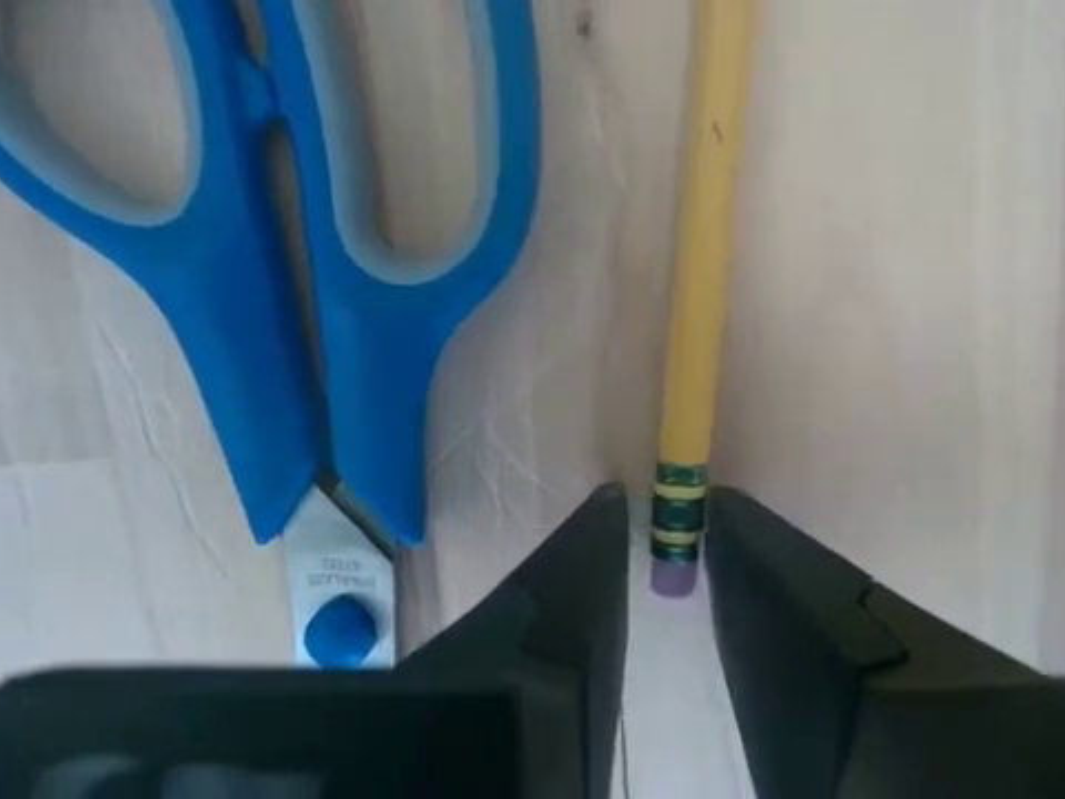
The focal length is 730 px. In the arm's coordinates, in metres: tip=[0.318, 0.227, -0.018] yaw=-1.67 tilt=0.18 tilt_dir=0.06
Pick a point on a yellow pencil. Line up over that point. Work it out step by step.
Yellow pencil: pixel (697, 267)
Going straight down, the gripper lands at: (674, 519)
Gap right in the image ≈ 0.002 m
Gap up in the image ≈ 0.037 m
Image right, in the arm's axes = (cos(yaw), sin(yaw)) = (cos(-1.67), sin(-1.67)) = (-0.099, -0.995)
Image up, in the arm's axes = (-sin(yaw), cos(yaw)) = (0.995, -0.099)
Move = gap right × image right + gap up × image up = 0.002 × (-0.099, -0.995) + 0.037 × (0.995, -0.099) = (0.037, -0.006) m
New position = tip + move = (0.318, 0.227) + (0.037, -0.006) = (0.355, 0.221) m
Length of the move = √(0.037² + (-0.006)²) = 0.037 m
Lined up before moving (within 0.02 m)? 0.037 ≥ 0.02, so no
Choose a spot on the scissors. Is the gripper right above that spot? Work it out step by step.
Scissors: pixel (318, 267)
Going straight down, the gripper lands at: (674, 519)
Gap right in the image ≈ -0.045 m
Gap up in the image ≈ 0.038 m
Image right, in the arm's axes = (cos(yaw), sin(yaw)) = (cos(-1.67), sin(-1.67)) = (-0.099, -0.995)
Image up, in the arm's axes = (-sin(yaw), cos(yaw)) = (0.995, -0.099)
Move = gap right × image right + gap up × image up = -0.045 × (-0.099, -0.995) + 0.038 × (0.995, -0.099) = (0.042, 0.041) m
New position = tip + move = (0.318, 0.227) + (0.042, 0.041) = (0.360, 0.268) m
Length of the move = √(0.042² + 0.041²) = 0.059 m
Lined up (within 0.02 m)? 0.059 ≥ 0.02, so no
